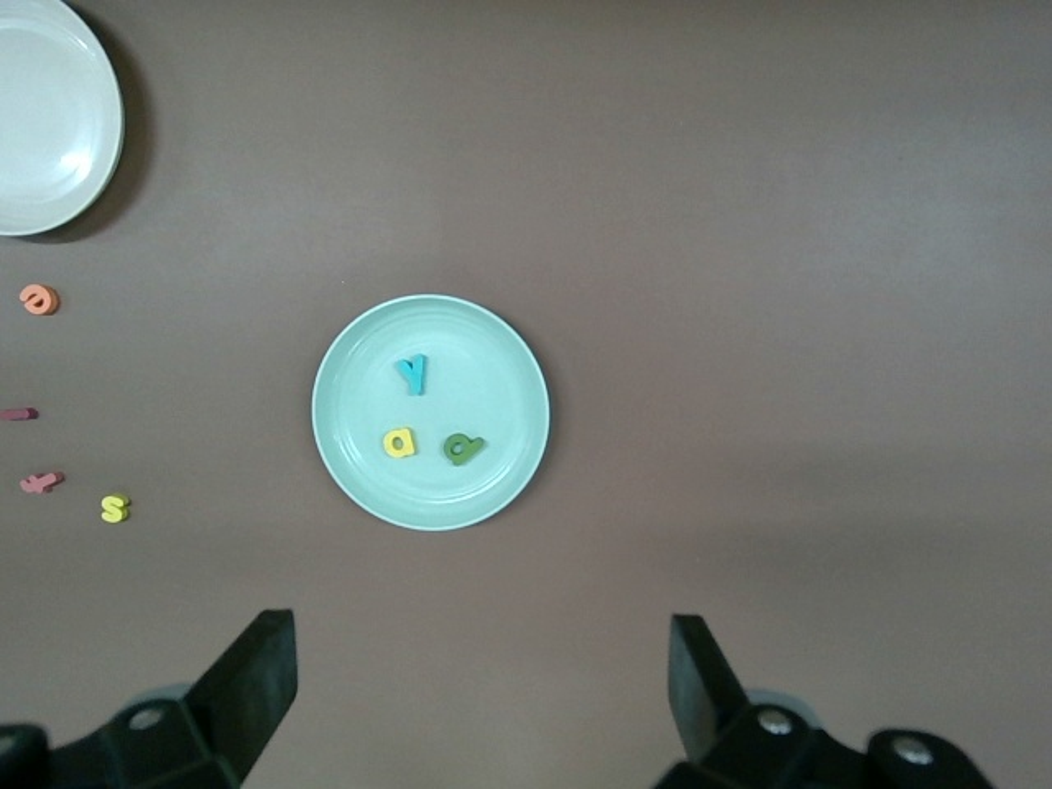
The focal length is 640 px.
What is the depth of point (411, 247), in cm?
53.7
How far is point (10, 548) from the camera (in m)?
0.58
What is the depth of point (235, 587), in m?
0.58
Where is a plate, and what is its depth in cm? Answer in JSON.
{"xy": [484, 390], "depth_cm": 54.5}
